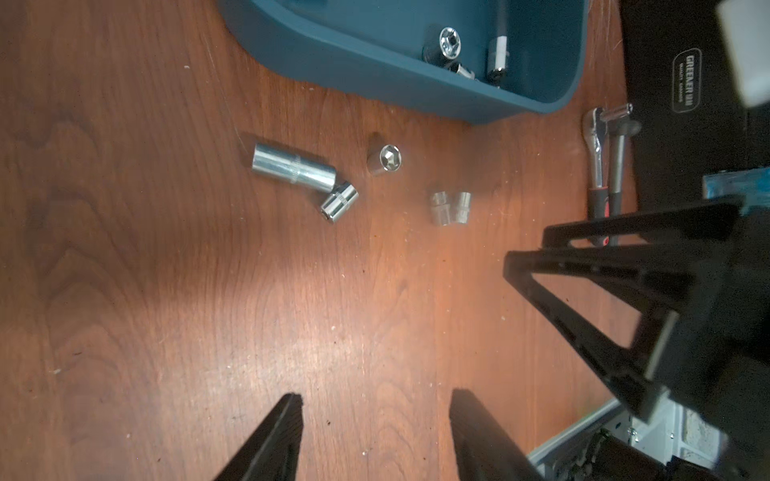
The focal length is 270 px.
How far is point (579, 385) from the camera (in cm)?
35.2
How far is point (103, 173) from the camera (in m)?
0.13
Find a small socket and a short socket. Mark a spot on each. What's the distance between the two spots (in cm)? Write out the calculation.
Small socket: pixel (439, 201), depth ≈ 21.5 cm
Short socket: pixel (343, 196), depth ≈ 17.5 cm
Gap across the image ≈ 7.1 cm
Depth gap = 21.5 - 17.5 = 4.0 cm
Total distance = √(gap across the image² + depth gap²) = √(7.1² + 4.0²) = 8.1 cm
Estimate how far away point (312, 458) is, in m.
0.19
